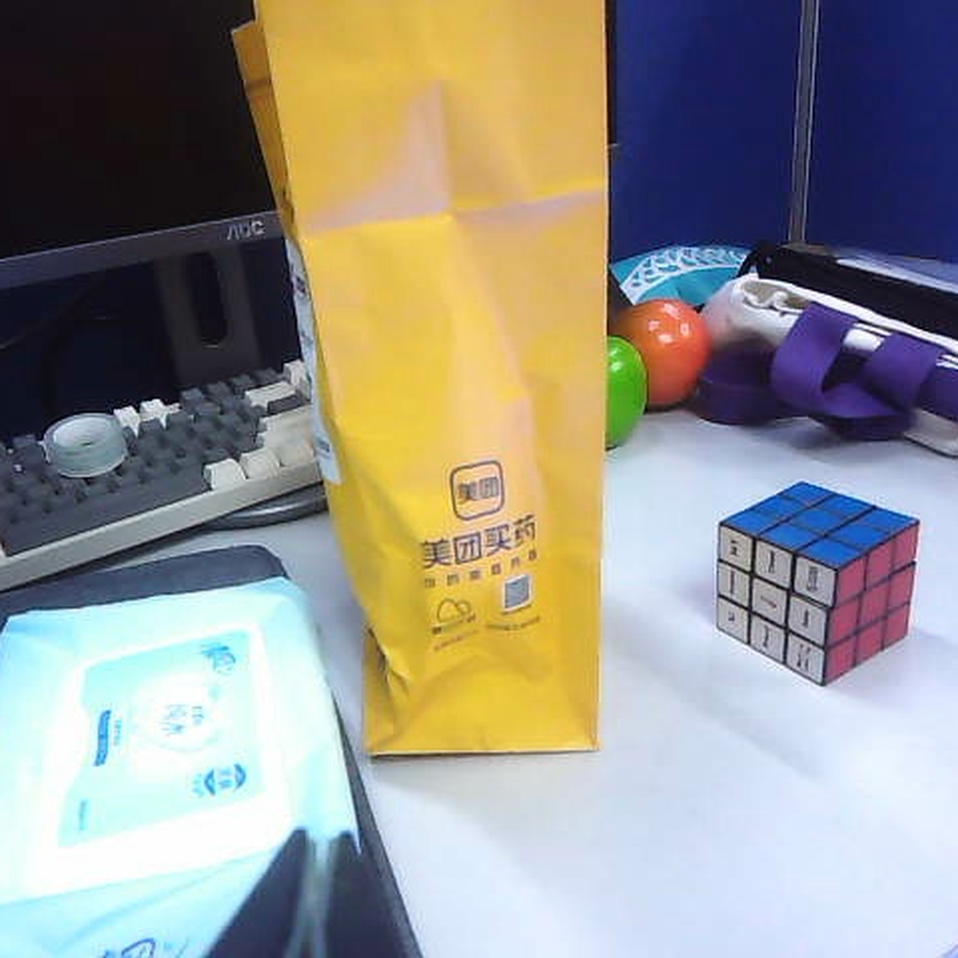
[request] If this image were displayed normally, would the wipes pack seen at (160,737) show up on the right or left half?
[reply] Left.
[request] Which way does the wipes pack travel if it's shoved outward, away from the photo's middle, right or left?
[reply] Left.
